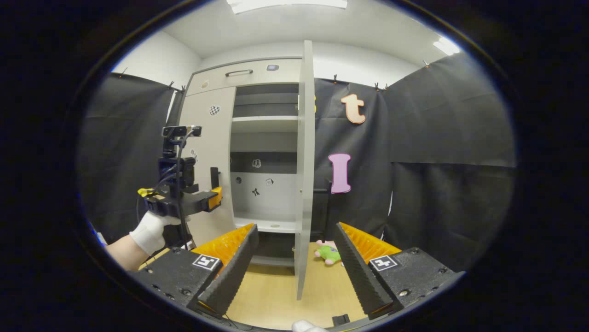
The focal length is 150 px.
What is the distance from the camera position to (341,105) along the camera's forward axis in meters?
1.027

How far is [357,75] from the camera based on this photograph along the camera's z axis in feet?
3.384

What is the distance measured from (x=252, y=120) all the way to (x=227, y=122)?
93 millimetres

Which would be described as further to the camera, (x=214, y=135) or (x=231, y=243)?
(x=214, y=135)

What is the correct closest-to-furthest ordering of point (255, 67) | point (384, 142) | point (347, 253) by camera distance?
point (347, 253)
point (255, 67)
point (384, 142)

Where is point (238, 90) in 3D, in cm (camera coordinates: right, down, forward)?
(-23.3, -36.6, 48.7)

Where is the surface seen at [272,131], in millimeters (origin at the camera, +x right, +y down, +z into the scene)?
(-113, -212, 690)

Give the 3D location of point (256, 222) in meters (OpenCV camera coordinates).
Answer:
(-0.177, 0.276, 0.625)

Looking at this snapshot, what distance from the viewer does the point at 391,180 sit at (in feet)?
3.386

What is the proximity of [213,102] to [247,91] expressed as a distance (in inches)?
6.10

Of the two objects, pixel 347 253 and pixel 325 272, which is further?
pixel 325 272

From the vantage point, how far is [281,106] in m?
0.741

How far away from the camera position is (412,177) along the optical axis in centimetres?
81.2

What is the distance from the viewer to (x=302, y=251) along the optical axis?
0.804 ft

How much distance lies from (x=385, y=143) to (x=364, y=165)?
11.40 inches

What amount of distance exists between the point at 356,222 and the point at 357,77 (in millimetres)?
1473

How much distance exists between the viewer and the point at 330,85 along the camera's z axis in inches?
40.95

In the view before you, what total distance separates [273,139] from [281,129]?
15.4 cm

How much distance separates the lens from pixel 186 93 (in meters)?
0.434

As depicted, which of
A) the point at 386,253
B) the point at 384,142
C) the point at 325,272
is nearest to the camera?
the point at 386,253

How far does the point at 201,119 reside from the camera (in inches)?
17.67

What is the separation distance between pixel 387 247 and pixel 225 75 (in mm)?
723

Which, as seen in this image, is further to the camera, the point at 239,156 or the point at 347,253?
the point at 239,156
